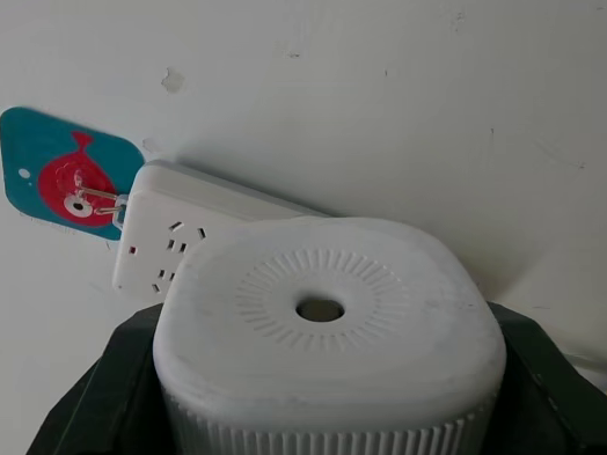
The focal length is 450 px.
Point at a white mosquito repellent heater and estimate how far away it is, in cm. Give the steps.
Pixel: (330, 356)
Edges: (160, 378), (501, 378)
Size in the image = 501 - 160 = 341 px
Real size ~ 4.9 cm
Distance = focal length * real size / size in the image = 450 * 4.9 / 341 = 6.5 cm
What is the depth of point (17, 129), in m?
0.23
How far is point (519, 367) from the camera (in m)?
0.07
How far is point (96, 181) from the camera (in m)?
0.24
